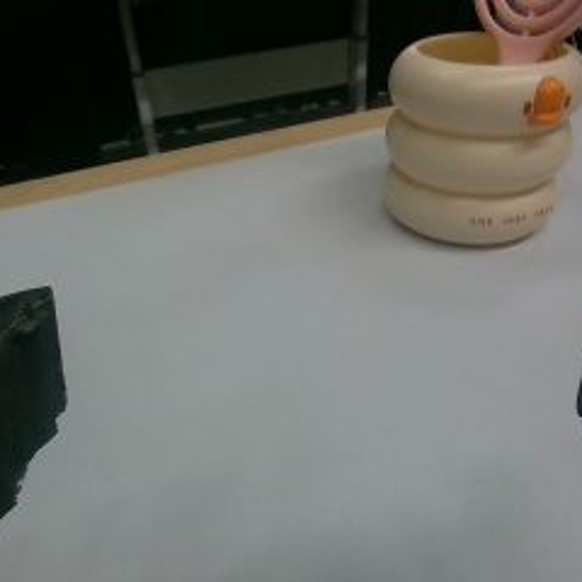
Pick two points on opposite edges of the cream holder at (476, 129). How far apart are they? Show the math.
True size ≈ 9.5 cm
Opposite edges: (387, 128), (567, 150)
Size in the image = √((567 − 387)² + (150 − 128)²) = 181 px
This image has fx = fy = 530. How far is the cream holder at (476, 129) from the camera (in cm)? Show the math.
Distance from the camera = focal length × true size / size in the image = 530 × 9.5 / 181 = 27.8 cm
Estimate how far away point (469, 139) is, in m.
0.27
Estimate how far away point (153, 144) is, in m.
1.68
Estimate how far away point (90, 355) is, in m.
0.25
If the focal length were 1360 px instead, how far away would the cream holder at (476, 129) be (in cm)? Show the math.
Distance from the camera = focal length × true size / size in the image = 1360 × 9.5 / 181 = 71.4 cm
